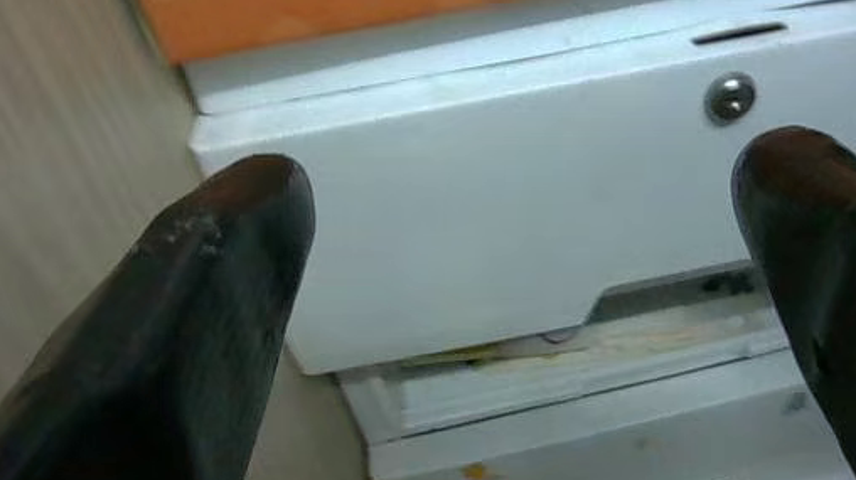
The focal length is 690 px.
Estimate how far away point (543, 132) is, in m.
0.27
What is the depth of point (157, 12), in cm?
23.1
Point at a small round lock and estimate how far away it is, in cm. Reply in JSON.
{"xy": [728, 98], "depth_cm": 26.3}
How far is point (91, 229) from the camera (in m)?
0.19
